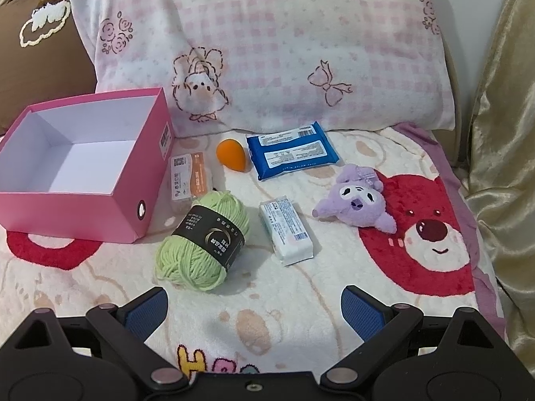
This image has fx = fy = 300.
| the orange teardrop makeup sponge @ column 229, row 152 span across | 4.4 cm |
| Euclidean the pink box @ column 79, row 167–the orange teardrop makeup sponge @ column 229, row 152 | 27.7 cm |
